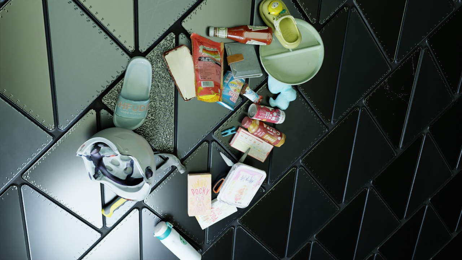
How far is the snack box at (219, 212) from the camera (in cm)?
129.1
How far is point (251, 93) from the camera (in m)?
1.164
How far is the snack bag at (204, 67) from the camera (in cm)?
105.1
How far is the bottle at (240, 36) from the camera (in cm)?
108.1
